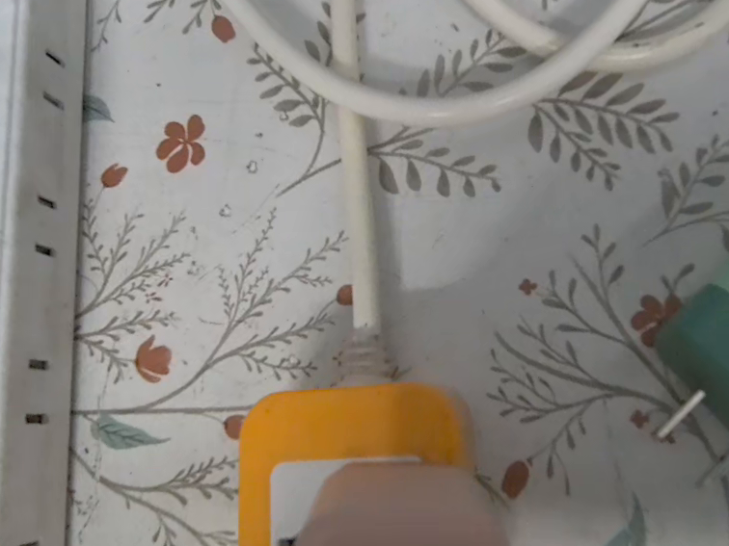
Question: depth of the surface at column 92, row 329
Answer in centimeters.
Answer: 19.7

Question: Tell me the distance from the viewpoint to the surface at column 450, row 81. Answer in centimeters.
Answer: 18.4

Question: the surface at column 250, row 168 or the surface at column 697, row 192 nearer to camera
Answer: surface at column 697, row 192

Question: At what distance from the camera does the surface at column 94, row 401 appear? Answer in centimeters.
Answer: 19.2

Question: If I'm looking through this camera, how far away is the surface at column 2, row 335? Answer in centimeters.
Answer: 17.0

